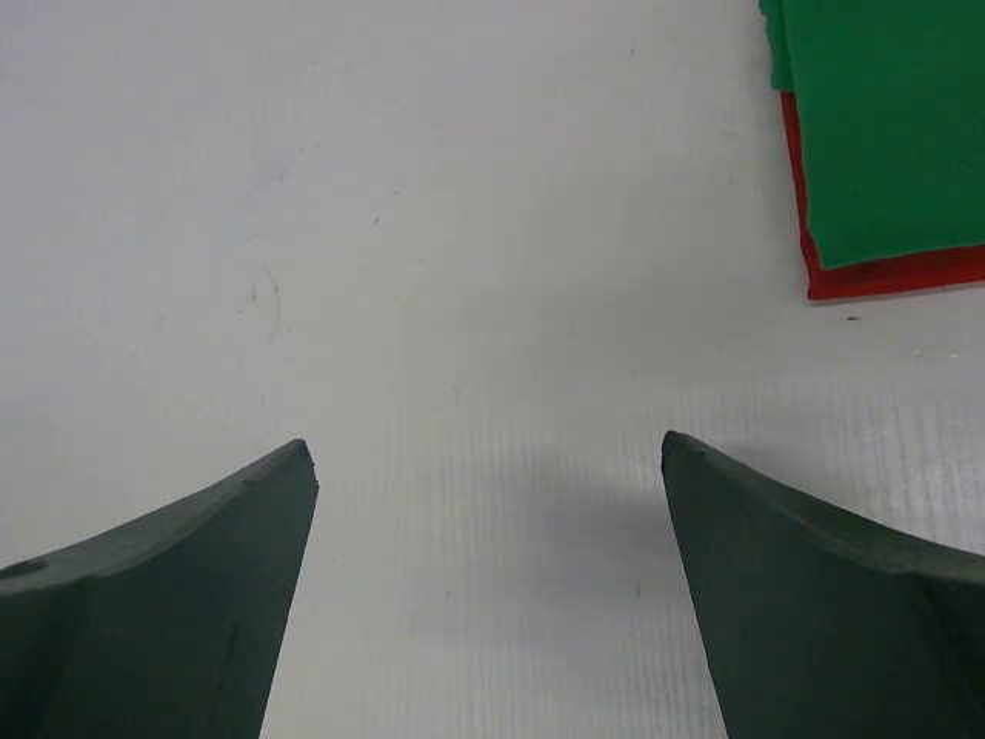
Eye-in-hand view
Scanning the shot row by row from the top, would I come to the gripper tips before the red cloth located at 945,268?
no
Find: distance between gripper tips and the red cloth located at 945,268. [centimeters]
15 cm
